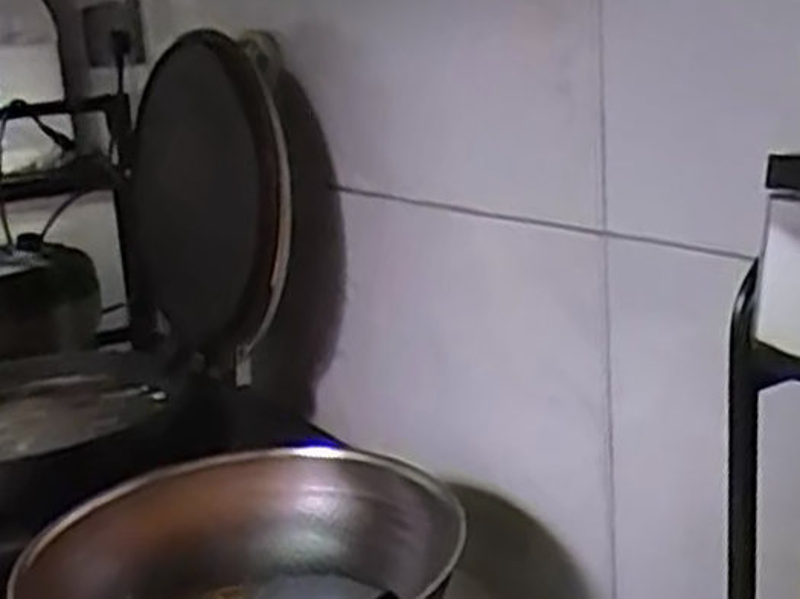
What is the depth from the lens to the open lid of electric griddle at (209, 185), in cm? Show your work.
Edge pixels: (213, 29), (213, 373)
True size across the view: about 36.5 cm
Size in pixels = 373 - 29 = 344 px
Focal length: about 1080 px
Depth = focal length * true size / size in pixels = 1080 * 36.5 / 344 = 114.6 cm
